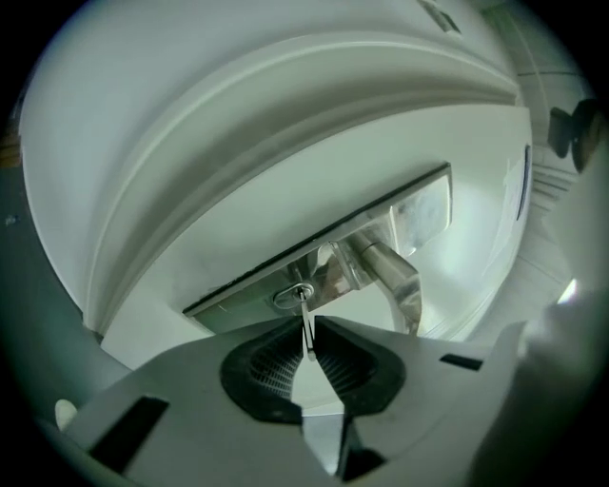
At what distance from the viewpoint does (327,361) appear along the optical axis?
8.6 cm

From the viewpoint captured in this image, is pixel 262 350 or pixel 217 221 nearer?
pixel 262 350

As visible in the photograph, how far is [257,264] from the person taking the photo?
0.115 metres

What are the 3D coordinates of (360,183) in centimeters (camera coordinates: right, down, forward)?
(4.1, -4.7, 10.1)

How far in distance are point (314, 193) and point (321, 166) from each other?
0.063 feet

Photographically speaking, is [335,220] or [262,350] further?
[335,220]

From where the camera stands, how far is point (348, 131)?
0.278ft

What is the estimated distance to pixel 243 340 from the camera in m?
0.062

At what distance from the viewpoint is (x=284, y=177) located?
3.60 inches

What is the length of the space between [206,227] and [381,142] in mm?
150

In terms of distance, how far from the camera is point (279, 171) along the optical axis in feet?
0.293

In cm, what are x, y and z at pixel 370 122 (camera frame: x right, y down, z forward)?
(4.8, -9.2, 8.4)

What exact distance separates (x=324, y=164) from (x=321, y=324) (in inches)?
4.36

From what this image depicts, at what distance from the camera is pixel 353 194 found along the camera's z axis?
104mm

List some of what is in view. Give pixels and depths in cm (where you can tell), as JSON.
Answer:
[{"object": "lever handle", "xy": [397, 277]}, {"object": "lock cylinder", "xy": [291, 297], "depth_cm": 13.3}, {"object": "thin silver key", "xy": [307, 325]}, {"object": "steel plate", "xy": [424, 210]}]

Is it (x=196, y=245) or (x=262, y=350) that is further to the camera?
(x=196, y=245)

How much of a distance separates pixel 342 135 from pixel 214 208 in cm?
10.4

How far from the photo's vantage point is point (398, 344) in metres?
0.055
